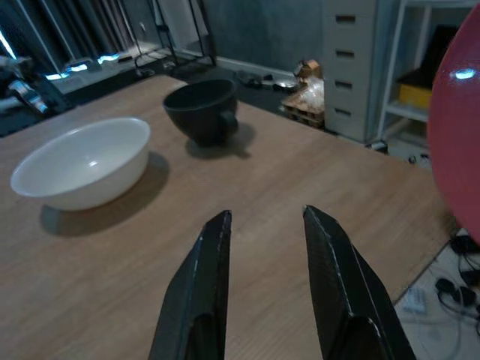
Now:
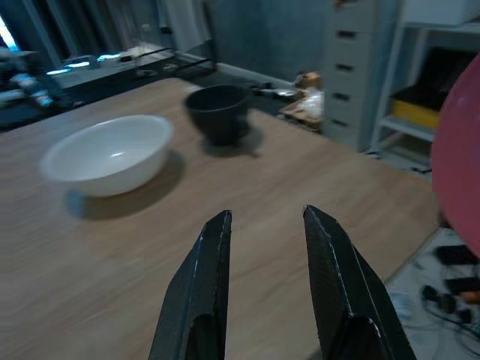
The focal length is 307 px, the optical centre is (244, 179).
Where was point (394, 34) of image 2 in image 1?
[396, 15]
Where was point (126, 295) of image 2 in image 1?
[97, 326]
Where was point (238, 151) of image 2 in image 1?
[226, 151]
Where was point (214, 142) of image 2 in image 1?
[199, 142]
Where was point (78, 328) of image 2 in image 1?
out of view
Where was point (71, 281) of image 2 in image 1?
[39, 310]
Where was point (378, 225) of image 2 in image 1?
[383, 231]
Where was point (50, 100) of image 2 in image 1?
[45, 107]
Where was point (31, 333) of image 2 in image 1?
out of view
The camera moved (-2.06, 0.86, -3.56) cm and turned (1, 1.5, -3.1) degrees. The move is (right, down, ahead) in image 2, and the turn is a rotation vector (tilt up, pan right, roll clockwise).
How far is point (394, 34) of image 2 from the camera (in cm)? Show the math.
In image 1: (396, 15)
Lens distortion: small
Corrected for the turn = (396, 15) rotated by (-1, -1.5, 3.1) degrees = (393, 32)
Parallax in y = 32 − 34 = -2 px, too small to triangulate
Estimated depth ≈ 124.7 cm
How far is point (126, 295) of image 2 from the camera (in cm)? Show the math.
In image 1: (97, 326)
Lens distortion: small
Corrected for the turn = (97, 326) rotated by (-1, -1.5, 3.1) degrees = (78, 326)
Parallax in x = 78 − 126 = -48 px
Pixels from centre = 78 − 244 = -166 px
Depth = (focal length × move right − pixels from centre × move ahead) ÷ parallax = (307 × (-2.06) − (-166) × (-3.56)) ÷ (-48) = (-632.42 − 590.96) ÷ (-48) = -1223.38 ÷ (-48) = 25.5 cm
